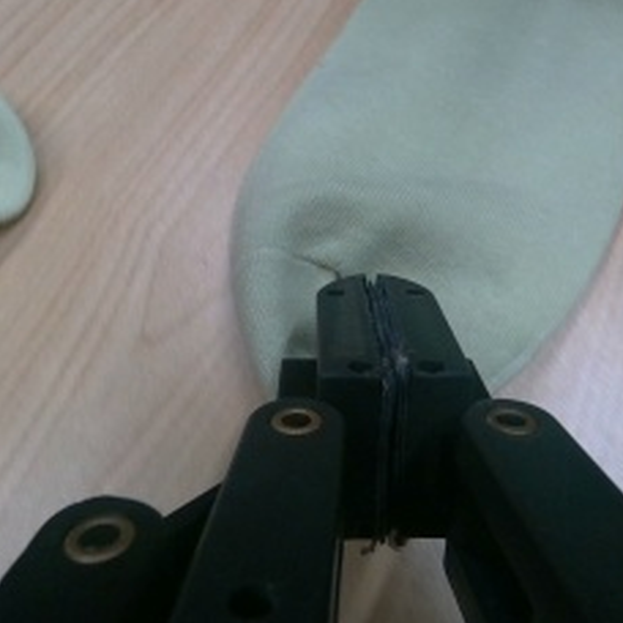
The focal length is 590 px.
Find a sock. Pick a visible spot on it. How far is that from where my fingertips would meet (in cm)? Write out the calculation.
Where the fingertips would meet: at (368, 343), depth ≈ 11.2 cm
Sock: at (441, 176), depth ≈ 11.5 cm
Forward = object depth − fingertip depth = 11.5 − 11.2 = 0.3 cm
Right of the fingertips ≈ 1.5 cm
Down from the fingertips ≈ -3.2 cm
Distance = √(forward² + right² + down²) = √(0.3² + 1.5² + (-3.2)²) = 3.5 cm
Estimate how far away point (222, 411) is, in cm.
11.0
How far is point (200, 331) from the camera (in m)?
0.118
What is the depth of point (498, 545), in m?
0.063
